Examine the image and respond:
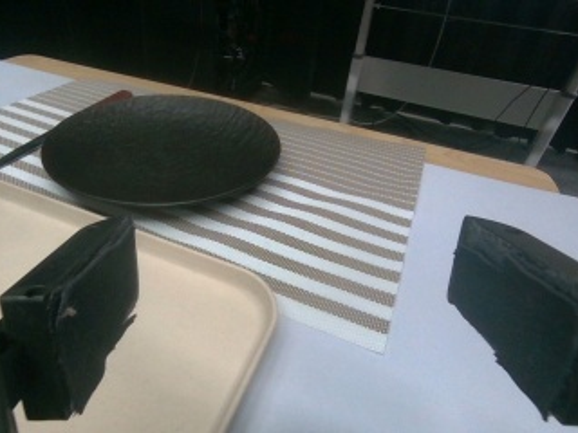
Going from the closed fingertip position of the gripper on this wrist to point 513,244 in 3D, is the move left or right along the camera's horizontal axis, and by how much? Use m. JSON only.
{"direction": "right", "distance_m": 0.045}

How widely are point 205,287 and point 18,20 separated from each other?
53.44 inches

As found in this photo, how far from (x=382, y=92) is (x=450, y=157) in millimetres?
1324

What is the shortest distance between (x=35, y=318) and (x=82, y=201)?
27.0cm

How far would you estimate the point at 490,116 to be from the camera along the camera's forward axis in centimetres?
159.6

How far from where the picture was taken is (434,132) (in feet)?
6.668

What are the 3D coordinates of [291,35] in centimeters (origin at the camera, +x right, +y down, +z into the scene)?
(0.9, -81.5, 176.4)

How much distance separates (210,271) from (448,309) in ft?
0.501

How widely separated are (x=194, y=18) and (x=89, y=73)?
1.035m

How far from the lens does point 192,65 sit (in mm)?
1571

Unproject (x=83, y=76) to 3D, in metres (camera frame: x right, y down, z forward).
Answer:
(-0.311, -0.213, 0.568)

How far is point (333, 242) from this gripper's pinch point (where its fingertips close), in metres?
0.186

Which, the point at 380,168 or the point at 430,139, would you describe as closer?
the point at 380,168

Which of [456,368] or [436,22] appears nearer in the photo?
[456,368]

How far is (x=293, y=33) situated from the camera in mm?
1751

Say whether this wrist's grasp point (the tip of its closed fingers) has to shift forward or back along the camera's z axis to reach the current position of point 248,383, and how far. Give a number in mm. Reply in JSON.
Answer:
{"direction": "forward", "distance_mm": 74}

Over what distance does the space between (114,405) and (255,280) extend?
99 mm

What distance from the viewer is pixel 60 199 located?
295mm

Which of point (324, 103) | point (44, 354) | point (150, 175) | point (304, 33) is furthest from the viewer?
point (324, 103)

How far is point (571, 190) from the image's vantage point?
1.742m

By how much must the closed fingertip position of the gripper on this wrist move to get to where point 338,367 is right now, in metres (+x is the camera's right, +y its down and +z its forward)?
(0.028, 0.075, 0.101)

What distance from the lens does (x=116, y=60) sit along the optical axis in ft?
4.837

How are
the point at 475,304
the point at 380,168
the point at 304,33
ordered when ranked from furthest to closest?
1. the point at 304,33
2. the point at 380,168
3. the point at 475,304

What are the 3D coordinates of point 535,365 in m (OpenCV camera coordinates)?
(0.044, 0.027, 0.075)

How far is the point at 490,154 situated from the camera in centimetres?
188.6

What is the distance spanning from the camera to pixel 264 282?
237mm

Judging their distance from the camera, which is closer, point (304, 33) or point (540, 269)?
point (540, 269)
